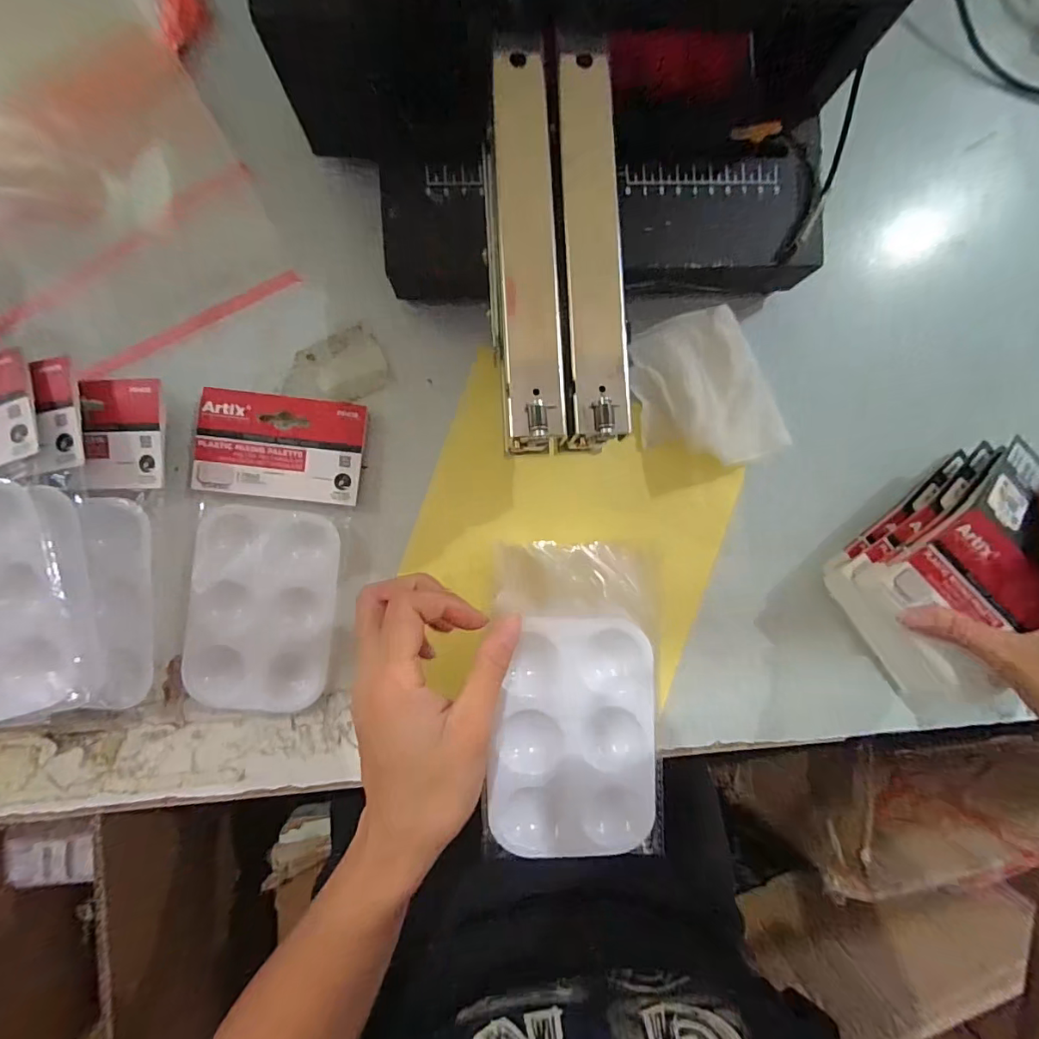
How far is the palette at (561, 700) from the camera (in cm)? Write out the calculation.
Edge pixels: (573, 545), (571, 859)
Physical size ≈ 16.0 cm
Size in pixels = √((573 − 571)² + (859 − 545)²) = 314 px
Focal length ≈ 500 px
Depth = focal length × physical size ÷ size in pixels = 500 × 16.0 ÷ 314 = 25.5 cm
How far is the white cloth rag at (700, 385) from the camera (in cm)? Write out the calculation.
Edge pixels: (678, 314), (742, 465)
Physical size ≈ 10.7 cm
Size in pixels = √((742 − 678)² + (465 − 314)²) = 164 px
Depth = focal length × physical size ÷ size in pixels = 500 × 10.7 ÷ 164 = 32.6 cm
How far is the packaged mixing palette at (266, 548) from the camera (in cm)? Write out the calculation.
Edge pixels: (284, 396), (247, 712)
Physical size ≈ 19.9 cm
Size in pixels = √((284 − 247)² + (712 − 396)²) = 318 px
Depth = focal length × physical size ÷ size in pixels = 500 × 19.9 ÷ 318 = 31.3 cm
